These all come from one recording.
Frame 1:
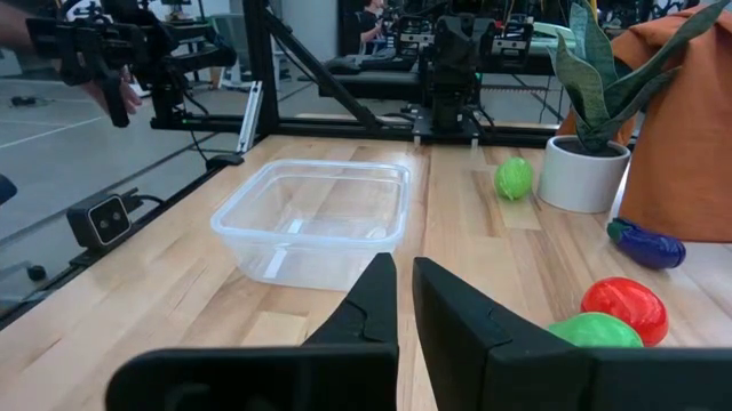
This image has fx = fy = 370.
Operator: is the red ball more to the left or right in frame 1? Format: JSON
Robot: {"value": "right"}
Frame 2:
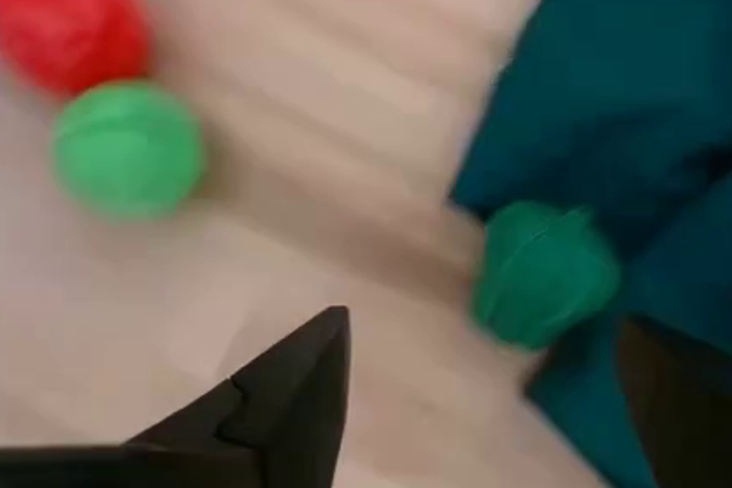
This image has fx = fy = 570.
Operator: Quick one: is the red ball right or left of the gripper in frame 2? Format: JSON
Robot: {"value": "left"}
